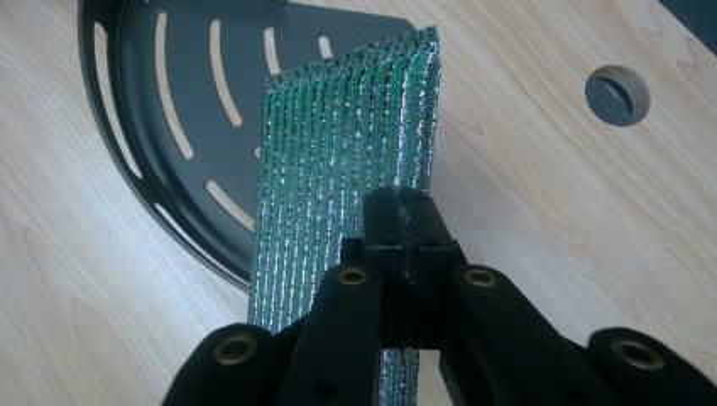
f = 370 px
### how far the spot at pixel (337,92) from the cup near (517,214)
I can't tell, because I don't see any cup.

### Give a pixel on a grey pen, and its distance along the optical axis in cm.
I can't tell, because I don't see any grey pen.

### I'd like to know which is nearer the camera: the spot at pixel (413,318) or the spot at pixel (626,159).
The spot at pixel (413,318), it seems.

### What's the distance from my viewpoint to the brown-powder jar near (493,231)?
I don't see the brown-powder jar anywhere in the frame.

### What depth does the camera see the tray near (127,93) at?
I'd say 25.9 centimetres.

